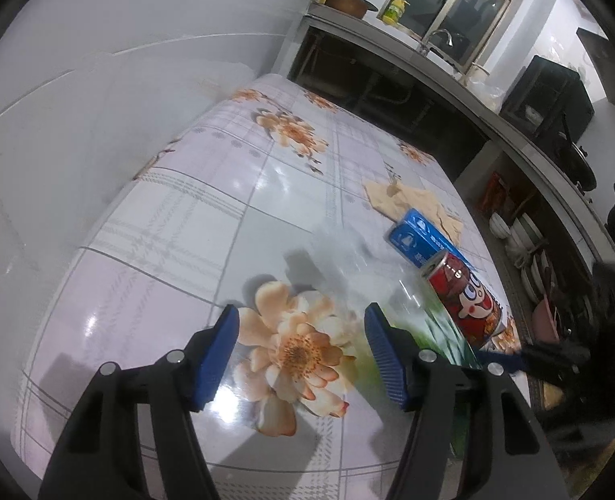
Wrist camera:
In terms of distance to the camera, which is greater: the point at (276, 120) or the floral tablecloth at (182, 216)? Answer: point at (276, 120)
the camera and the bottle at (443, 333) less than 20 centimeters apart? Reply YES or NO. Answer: YES
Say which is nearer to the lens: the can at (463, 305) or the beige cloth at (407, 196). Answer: can
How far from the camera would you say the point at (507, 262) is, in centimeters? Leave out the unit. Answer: 74.8
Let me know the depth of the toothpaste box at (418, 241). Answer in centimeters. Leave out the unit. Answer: 26.1
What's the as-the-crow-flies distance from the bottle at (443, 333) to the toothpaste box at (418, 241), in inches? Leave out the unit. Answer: 6.1
